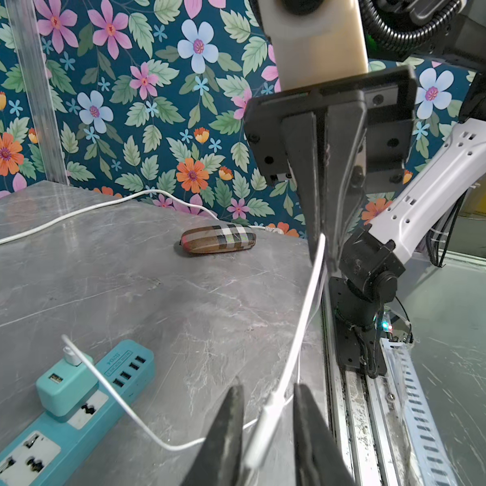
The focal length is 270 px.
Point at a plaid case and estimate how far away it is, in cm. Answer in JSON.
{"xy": [218, 239], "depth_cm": 56.7}
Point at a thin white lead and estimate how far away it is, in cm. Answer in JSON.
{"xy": [116, 396], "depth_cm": 28.1}
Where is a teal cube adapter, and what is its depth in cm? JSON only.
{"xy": [62, 386], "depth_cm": 24.1}
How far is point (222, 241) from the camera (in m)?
0.568
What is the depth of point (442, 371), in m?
0.433
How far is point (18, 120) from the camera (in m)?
0.623
